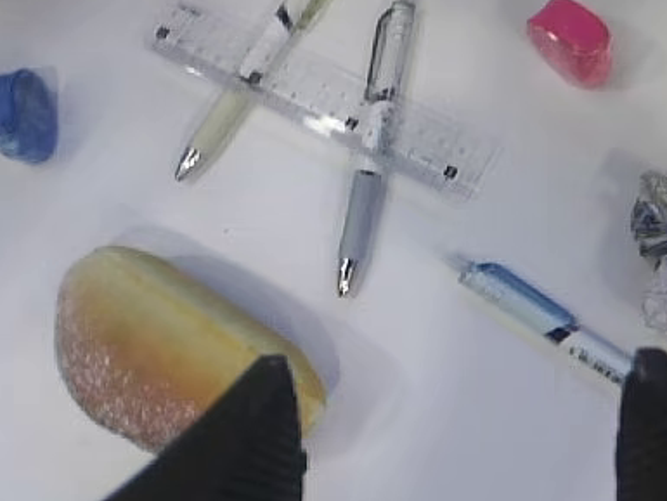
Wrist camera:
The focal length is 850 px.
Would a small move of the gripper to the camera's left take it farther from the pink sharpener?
yes

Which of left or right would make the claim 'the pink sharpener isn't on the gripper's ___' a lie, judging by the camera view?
right

